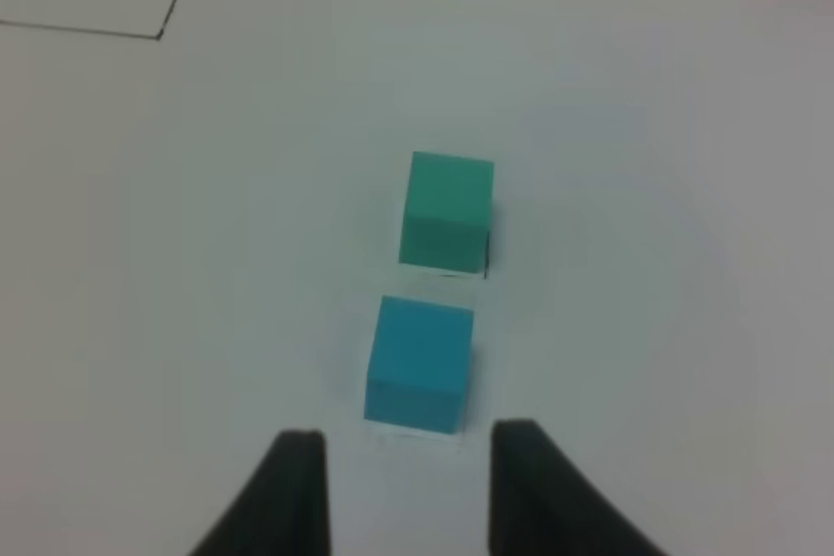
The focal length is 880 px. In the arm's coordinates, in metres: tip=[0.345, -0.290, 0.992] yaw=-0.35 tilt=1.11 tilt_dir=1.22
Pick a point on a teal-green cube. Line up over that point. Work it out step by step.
Teal-green cube: at (449, 208)
Where the gripper would land: below the image
Error right in the image ≈ 0.045 m
Error up in the image ≈ 0.228 m
Image right, in the arm's axes = (cos(yaw), sin(yaw)) = (cos(-0.35), sin(-0.35)) = (0.939, -0.343)
Image up, in the arm's axes = (-sin(yaw), cos(yaw)) = (0.343, 0.939)
Move = error right × image right + error up × image up = 0.045 × (0.939, -0.343) + 0.228 × (0.343, 0.939) = (0.120, 0.199) m
Goal = tip + move = (0.345, -0.290) + (0.120, 0.199) = (0.465, -0.091) m
Length of the move = √(0.120² + 0.199²) = 0.232 m
Lined up to begin with (within 0.02 m)? 0.232 ≥ 0.02, so no
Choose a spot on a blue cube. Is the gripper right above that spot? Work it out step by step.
Blue cube: at (421, 363)
Where the gripper would land: below the image
Error right in the image ≈ 0.029 m
Error up in the image ≈ 0.146 m
Image right, in the arm's axes = (cos(yaw), sin(yaw)) = (cos(-0.35), sin(-0.35)) = (0.939, -0.343)
Image up, in the arm's axes = (-sin(yaw), cos(yaw)) = (0.343, 0.939)
Move = error right × image right + error up × image up = 0.029 × (0.939, -0.343) + 0.146 × (0.343, 0.939) = (0.077, 0.127) m
Goal = tip + move = (0.345, -0.290) + (0.077, 0.127) = (0.422, -0.163) m
Length of the move = √(0.077² + 0.127²) = 0.149 m
Lined up (within 0.02 m)? 0.149 ≥ 0.02, so no
